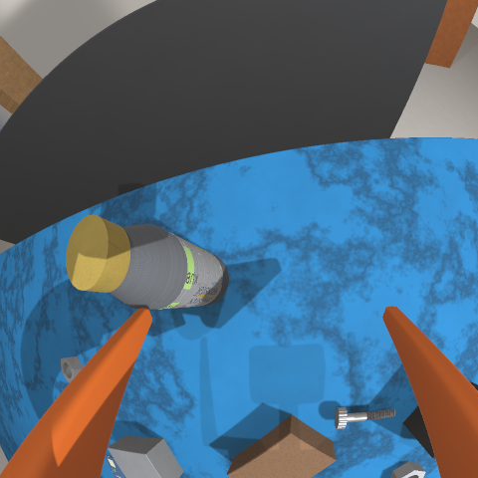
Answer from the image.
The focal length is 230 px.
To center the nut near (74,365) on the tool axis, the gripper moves two hundred thirty-two millimetres left and one hundred thirty-six millimetres down.
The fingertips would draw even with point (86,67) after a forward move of two hundred twenty-nine millimetres.
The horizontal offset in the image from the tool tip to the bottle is fifty-two millimetres left.
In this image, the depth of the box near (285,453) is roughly one hundred thirteen millimetres.
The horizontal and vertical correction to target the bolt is fifty-eight millimetres right and one hundred seven millimetres down.
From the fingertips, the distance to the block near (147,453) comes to two hundred millimetres.
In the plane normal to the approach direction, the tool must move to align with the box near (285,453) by twelve millimetres right and one hundred twenty-three millimetres down.
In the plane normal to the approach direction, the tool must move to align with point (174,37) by one hundred thirty-seven millimetres left and two hundred sixty millimetres up.
